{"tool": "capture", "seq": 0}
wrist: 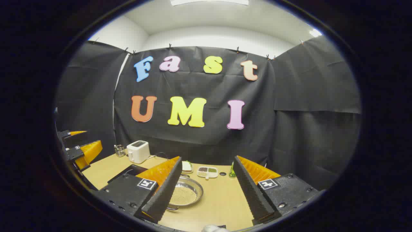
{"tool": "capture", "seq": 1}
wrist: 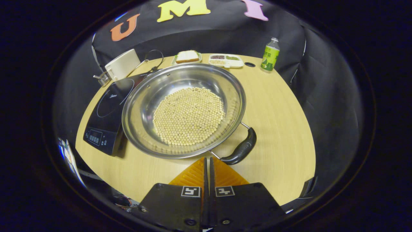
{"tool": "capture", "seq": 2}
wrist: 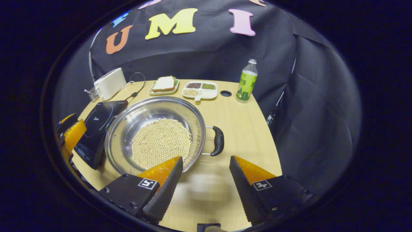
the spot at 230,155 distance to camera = 26 centimetres
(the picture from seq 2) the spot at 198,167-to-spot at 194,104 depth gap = 18 centimetres
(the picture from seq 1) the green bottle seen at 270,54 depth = 28 centimetres
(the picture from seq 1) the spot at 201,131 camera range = 21 centimetres
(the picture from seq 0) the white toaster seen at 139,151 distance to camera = 64 centimetres
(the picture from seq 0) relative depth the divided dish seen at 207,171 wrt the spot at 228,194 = 24 centimetres
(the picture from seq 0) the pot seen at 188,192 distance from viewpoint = 45 centimetres
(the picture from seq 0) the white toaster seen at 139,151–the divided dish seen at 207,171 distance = 57 centimetres
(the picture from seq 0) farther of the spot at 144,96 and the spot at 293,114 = the spot at 144,96
